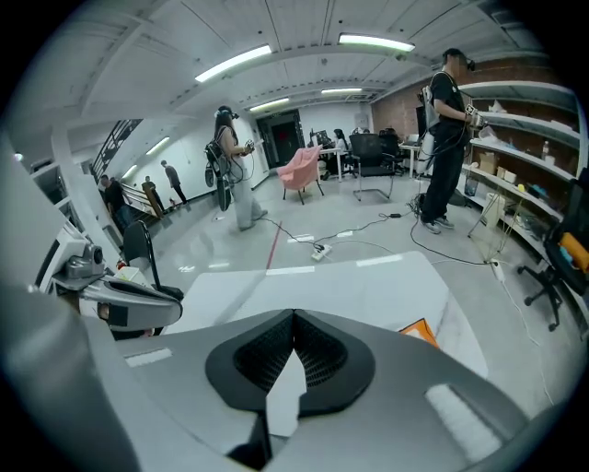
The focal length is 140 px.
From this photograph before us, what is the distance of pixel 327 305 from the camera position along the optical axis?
14.94 inches

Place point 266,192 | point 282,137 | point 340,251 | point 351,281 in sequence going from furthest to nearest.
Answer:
point 282,137 → point 266,192 → point 340,251 → point 351,281

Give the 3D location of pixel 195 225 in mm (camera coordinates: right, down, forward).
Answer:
(-2183, -333, 2691)

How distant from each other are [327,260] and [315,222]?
667 millimetres

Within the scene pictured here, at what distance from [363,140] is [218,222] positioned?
2827 mm

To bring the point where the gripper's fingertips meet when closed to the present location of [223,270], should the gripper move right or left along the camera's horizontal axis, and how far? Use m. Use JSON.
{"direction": "left", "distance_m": 0.707}

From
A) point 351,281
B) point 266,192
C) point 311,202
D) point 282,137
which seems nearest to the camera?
point 351,281

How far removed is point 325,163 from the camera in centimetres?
352.0

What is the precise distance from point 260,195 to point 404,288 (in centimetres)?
336.2

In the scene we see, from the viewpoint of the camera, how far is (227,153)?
1429 mm

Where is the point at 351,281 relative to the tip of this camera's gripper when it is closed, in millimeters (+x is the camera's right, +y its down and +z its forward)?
(192, 82, 321)

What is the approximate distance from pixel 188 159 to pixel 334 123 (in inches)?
205.55

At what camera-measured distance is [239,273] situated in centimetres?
56.3

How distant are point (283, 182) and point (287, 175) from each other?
0.153 m

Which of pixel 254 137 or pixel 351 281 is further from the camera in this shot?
pixel 254 137

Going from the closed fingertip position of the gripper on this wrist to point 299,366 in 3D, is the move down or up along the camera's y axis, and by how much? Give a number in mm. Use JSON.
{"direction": "down", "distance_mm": 242}

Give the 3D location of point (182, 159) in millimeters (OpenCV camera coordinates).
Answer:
(-3672, -2646, 3464)

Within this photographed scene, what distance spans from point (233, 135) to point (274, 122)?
4408 millimetres

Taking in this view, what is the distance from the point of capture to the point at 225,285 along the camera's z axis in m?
0.520

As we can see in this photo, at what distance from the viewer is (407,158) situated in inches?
105.31

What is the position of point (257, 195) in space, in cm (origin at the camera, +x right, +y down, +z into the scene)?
(-92.9, -111.1, 332.2)

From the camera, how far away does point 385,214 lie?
1507mm

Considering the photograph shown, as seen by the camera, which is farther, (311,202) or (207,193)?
(207,193)

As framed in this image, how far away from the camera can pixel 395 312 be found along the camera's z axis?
0.309 m

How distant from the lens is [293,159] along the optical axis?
2.423 meters

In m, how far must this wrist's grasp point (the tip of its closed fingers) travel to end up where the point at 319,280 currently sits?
0.374
